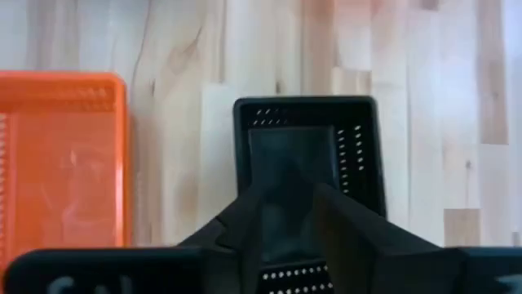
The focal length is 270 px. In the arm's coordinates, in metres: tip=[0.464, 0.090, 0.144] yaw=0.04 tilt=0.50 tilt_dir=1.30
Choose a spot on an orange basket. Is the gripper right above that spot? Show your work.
Orange basket: at (66, 203)
Going straight down, the gripper lands at: (250, 189)
Offset right in the image ≈ -0.154 m
Offset up in the image ≈ -0.011 m
Image right, in the arm's axes = (cos(yaw), sin(yaw)) = (cos(0.04), sin(0.04)) = (0.999, 0.040)
Image up, in the arm's axes = (-sin(yaw), cos(yaw)) = (-0.040, 0.999)
Move = offset right × image right + offset up × image up = -0.154 × (0.999, 0.040) + (-0.011) × (-0.040, 0.999) = (-0.153, -0.017) m
Goal = tip + move = (0.464, 0.090) + (-0.153, -0.017) = (0.311, 0.073) m
Distance to move = √((-0.153)² + (-0.017)²) = 0.154 m
Lined up (within 0.02 m)? 0.154 ≥ 0.02, so no
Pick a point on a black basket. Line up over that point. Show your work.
Black basket: at (325, 126)
Going straight down, the gripper lands at: (250, 189)
Offset right in the image ≈ 0.071 m
Offset up in the image ≈ 0.059 m
Image right, in the arm's axes = (cos(yaw), sin(yaw)) = (cos(0.04), sin(0.04)) = (0.999, 0.040)
Image up, in the arm's axes = (-sin(yaw), cos(yaw)) = (-0.040, 0.999)
Move = offset right × image right + offset up × image up = 0.071 × (0.999, 0.040) + 0.059 × (-0.040, 0.999) = (0.069, 0.062) m
Goal = tip + move = (0.464, 0.090) + (0.069, 0.062) = (0.533, 0.152) m
Distance to move = √(0.069² + 0.062²) = 0.093 m
Lined up before moving (within 0.02 m)? 0.093 ≥ 0.02, so no
